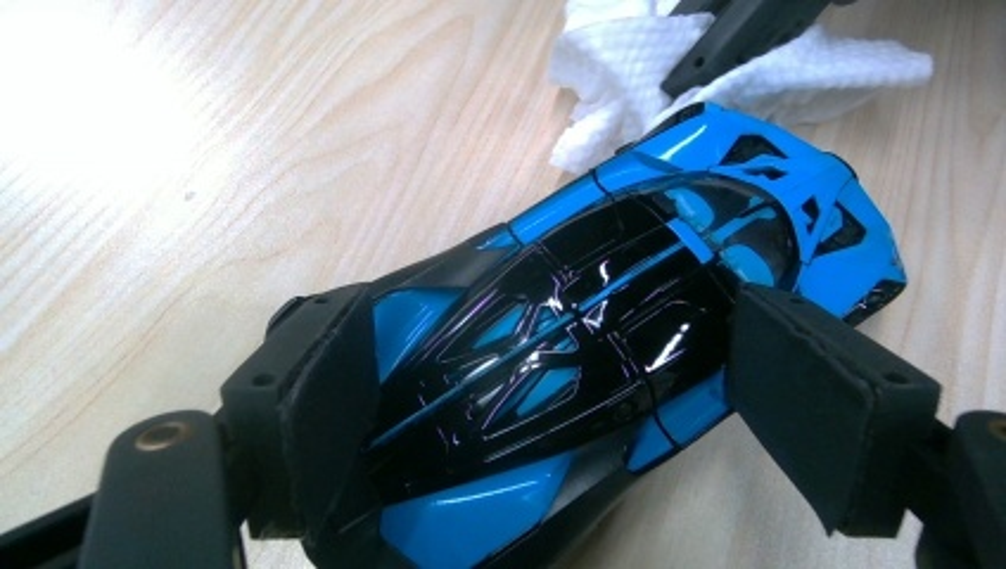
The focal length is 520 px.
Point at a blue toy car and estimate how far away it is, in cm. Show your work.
Position in the image: (549, 328)
Opposite edges: (485, 234), (655, 462)
Span in pixels = sqrt((655 - 485)**2 + (462 - 234)**2) = 284 px
True span ~ 5.3 cm
Depth = focal length * true span / span in pixels = 520 * 5.3 / 284 = 9.7 cm
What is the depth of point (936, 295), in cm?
13.5
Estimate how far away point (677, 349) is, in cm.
8.7
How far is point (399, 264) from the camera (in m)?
0.14
